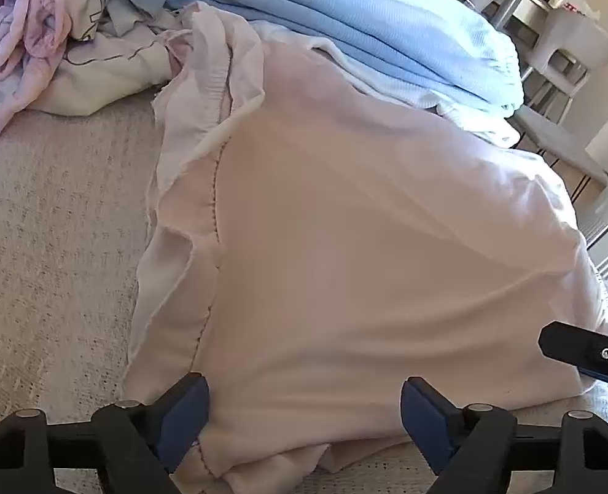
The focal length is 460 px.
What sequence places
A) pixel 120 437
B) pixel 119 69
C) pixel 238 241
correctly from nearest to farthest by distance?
pixel 120 437 < pixel 238 241 < pixel 119 69

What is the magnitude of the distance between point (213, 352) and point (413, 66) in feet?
0.942

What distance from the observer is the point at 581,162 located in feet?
4.117

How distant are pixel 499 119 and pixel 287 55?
0.801 feet

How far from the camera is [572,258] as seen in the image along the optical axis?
28.0cm

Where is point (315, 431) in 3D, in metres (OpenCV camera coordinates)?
(0.004, 0.061, 0.144)

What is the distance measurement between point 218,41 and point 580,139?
3325 mm

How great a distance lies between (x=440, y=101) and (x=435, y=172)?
0.291 feet

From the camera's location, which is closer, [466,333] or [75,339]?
[75,339]

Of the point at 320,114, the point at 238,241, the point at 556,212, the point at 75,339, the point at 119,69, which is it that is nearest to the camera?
the point at 75,339

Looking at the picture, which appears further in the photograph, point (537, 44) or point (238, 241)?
point (537, 44)

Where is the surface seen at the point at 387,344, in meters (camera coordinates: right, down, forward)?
(0.034, 0.039, 0.181)

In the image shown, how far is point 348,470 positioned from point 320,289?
0.073 m

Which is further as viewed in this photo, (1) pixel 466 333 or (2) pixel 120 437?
(1) pixel 466 333

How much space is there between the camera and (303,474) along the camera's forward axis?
13.7 cm

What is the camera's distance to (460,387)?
0.184 meters

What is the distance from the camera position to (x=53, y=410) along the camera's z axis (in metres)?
0.130

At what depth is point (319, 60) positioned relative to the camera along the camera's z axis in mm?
275

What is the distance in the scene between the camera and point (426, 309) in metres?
0.203

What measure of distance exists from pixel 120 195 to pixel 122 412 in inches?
5.11

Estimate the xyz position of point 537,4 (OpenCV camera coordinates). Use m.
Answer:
(1.323, -1.409, 2.124)

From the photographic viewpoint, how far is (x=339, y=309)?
7.28 inches

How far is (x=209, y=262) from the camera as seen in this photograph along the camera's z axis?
6.22 inches
